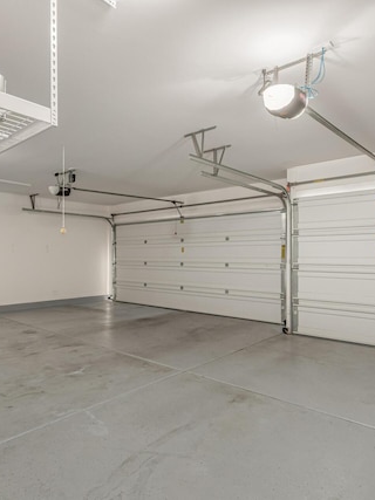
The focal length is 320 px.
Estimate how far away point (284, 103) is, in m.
1.998
